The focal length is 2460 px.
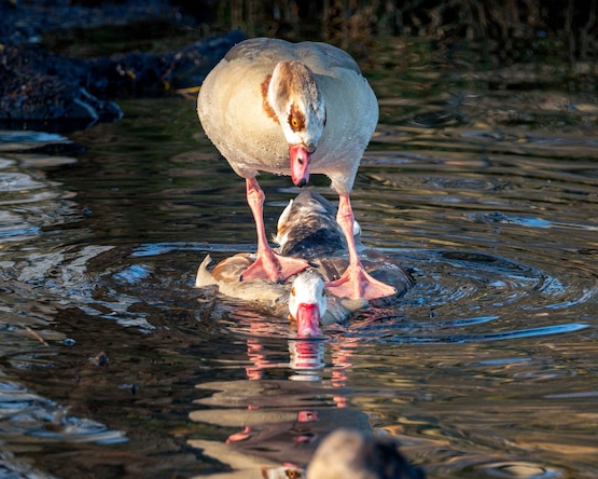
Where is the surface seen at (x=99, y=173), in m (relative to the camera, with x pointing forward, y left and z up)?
(20.42, 1.65, 0.55)

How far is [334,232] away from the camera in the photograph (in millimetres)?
17204

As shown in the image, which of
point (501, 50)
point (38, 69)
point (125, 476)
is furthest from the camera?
point (501, 50)

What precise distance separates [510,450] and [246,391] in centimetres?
187

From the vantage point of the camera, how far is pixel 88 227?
57.0 feet

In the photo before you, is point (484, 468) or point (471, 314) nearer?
point (484, 468)

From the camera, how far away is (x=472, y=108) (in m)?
25.8

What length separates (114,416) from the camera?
1028cm

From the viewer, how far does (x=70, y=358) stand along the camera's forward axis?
12.0 m

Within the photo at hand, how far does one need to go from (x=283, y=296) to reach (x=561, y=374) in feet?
10.4

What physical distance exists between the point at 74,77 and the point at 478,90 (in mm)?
4571

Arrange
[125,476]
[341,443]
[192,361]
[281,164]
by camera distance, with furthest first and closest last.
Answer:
1. [281,164]
2. [192,361]
3. [125,476]
4. [341,443]

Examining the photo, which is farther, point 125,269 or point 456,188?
point 456,188

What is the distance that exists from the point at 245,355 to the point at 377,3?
31.0 m

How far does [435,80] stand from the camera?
1152 inches

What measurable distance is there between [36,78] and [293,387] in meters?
14.8

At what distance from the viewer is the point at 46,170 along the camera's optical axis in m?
20.6

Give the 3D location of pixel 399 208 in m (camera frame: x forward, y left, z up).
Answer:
(18.61, -0.76, 0.23)

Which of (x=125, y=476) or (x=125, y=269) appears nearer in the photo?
(x=125, y=476)

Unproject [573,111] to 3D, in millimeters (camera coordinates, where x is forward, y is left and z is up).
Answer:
(25250, -2817, 1309)

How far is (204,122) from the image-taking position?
1559 centimetres

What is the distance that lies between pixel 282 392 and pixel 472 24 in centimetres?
2777

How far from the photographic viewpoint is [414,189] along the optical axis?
64.1ft
